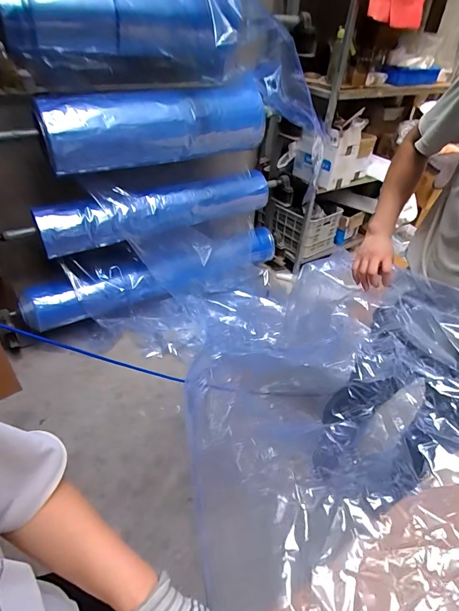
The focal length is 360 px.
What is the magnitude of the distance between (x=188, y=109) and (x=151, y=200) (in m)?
0.430

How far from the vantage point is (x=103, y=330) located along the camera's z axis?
1.940 m

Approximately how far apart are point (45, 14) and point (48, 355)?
144.4 centimetres

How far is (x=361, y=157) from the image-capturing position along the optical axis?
2.308m

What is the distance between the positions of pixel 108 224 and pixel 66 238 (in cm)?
19.9

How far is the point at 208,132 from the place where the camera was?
65.31 inches

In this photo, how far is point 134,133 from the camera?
145.7 centimetres

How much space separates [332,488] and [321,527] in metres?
0.057

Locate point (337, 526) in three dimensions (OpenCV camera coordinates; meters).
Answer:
(0.145, 0.296, 0.478)

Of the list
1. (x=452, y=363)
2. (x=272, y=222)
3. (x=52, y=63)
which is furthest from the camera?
(x=272, y=222)

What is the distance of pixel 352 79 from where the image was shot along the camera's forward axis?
1.992m

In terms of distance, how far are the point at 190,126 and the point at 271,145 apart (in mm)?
802

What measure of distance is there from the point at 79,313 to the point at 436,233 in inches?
64.16

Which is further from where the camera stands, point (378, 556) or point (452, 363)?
point (452, 363)

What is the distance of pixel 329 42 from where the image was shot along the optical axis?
80.95 inches

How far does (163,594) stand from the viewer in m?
0.329

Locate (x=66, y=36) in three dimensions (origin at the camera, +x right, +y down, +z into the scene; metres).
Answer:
(-0.535, -0.883, 1.173)

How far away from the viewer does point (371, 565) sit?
43.9 cm

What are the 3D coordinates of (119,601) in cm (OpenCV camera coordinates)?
(-9.9, 26.8, 32.4)

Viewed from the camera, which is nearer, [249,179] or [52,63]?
[52,63]

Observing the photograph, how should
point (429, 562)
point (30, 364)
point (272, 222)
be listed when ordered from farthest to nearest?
point (272, 222) > point (30, 364) > point (429, 562)

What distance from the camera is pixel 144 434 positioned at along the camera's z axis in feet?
5.102

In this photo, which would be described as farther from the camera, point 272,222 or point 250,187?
point 272,222
